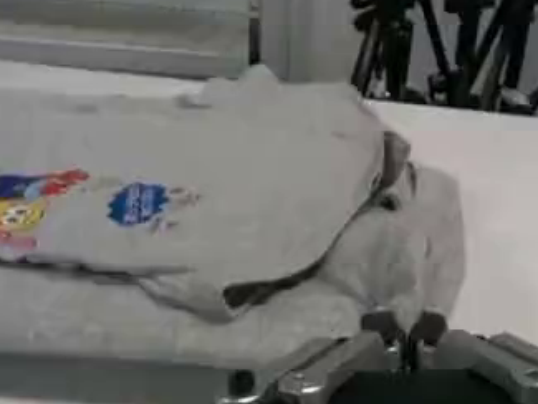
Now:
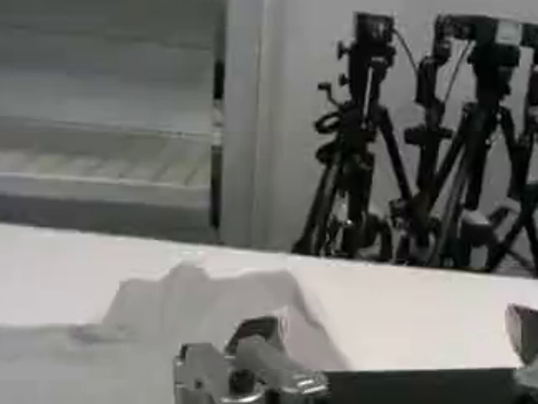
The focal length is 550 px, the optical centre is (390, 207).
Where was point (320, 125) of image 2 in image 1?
[356, 0]
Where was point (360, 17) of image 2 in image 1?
out of view
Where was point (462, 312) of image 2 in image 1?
[507, 145]
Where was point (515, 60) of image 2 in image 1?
out of view
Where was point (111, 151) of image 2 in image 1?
[148, 26]
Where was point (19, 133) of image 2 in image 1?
[56, 10]
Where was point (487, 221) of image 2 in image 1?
[527, 101]
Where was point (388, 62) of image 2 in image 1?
out of view
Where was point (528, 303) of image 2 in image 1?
out of view
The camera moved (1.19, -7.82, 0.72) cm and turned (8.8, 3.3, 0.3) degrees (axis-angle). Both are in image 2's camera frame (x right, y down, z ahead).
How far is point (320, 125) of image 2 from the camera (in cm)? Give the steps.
In image 1: (356, 0)
Lens distortion: small
With the camera's turn undone = (356, 0) rotated by (-8.8, -3.3, -0.3) degrees = (325, 91)
Disparity in y = 91 - 125 = -34 px
Pixels from centre = 91 - 207 = -116 px
Depth = (focal length * move down - pixels from centre * move ahead) / disparity = (550 * (-7.82) - (-116) * 0.72) / (-34) = (-4301 - (-83.52)) / (-34) = -4217.48 / (-34) = 124.0 cm
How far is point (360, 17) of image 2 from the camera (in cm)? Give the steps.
In image 1: out of view, so can't triangulate
Depth ~ 97.9 cm
